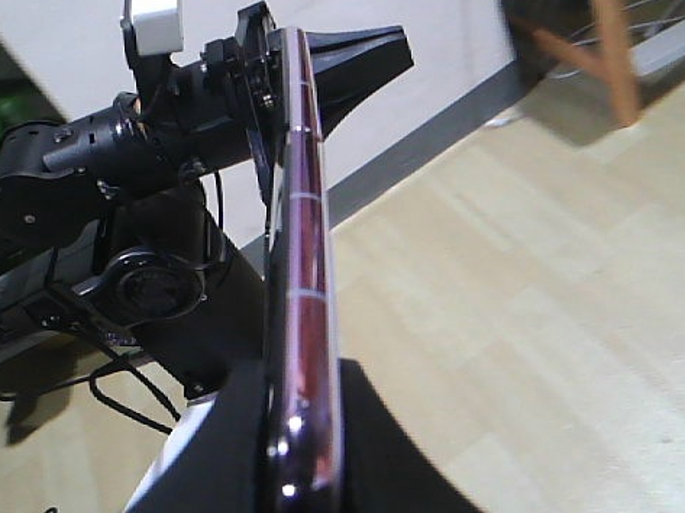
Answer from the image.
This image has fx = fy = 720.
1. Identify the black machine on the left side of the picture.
It is a black robot arm with joints and cables.
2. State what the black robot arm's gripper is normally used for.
Grasping and moving objects
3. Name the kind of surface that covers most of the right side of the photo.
Light wood-look flooring
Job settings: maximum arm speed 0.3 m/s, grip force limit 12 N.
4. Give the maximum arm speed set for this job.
0.3 m/s
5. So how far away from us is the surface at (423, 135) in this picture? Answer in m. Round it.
Roughly 1.7 metres
